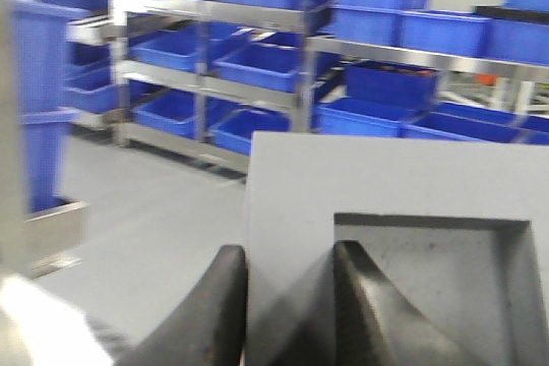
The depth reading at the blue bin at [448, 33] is 7 feet.
